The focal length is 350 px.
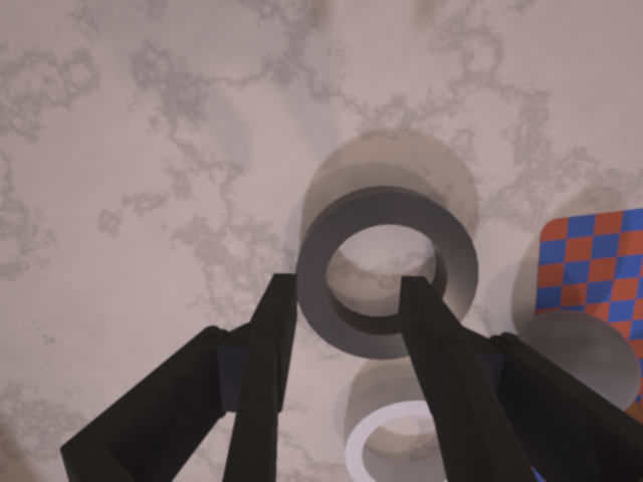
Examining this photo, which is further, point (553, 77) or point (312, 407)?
point (312, 407)

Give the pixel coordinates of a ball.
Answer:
[587, 352]

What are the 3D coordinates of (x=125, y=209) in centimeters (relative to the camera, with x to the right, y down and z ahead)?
(-13.0, -2.1, 22.9)

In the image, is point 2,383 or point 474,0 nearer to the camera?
point 474,0

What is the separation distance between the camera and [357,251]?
236 millimetres

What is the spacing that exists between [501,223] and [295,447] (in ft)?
0.79

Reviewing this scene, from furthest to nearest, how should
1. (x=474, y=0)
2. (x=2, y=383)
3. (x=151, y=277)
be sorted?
(x=2, y=383), (x=151, y=277), (x=474, y=0)

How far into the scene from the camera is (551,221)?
0.746 ft

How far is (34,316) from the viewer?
25.6 cm

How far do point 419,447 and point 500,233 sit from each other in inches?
7.52

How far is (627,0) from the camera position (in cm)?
18.8

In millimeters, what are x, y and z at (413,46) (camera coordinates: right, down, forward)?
(52, -110, 197)

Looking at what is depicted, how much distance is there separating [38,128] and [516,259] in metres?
0.32

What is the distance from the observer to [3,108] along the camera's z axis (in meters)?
0.21

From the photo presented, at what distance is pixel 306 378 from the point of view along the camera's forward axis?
270 millimetres

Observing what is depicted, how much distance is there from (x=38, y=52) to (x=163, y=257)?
0.14m

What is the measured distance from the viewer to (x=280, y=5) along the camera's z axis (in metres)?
0.19

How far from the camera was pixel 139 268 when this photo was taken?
9.55 inches
